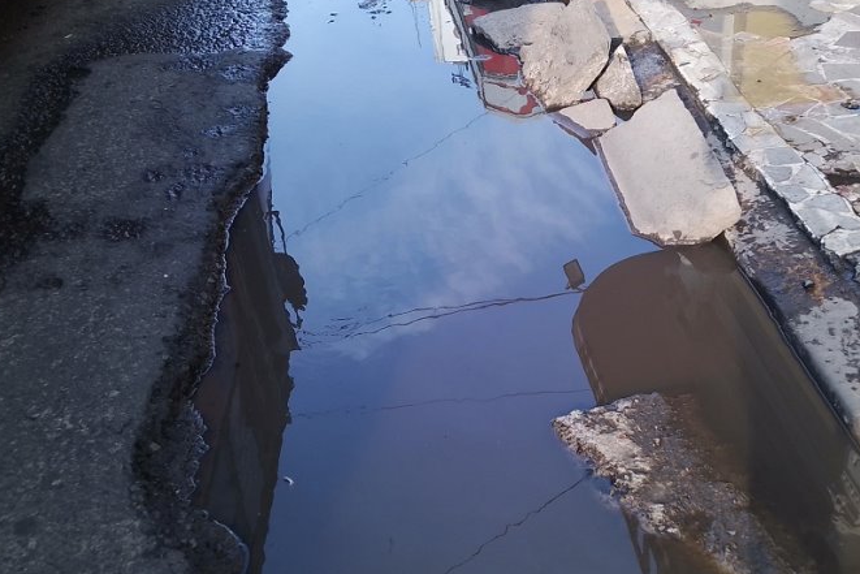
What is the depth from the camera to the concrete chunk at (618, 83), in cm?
533.6
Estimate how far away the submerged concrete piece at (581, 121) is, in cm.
524.0
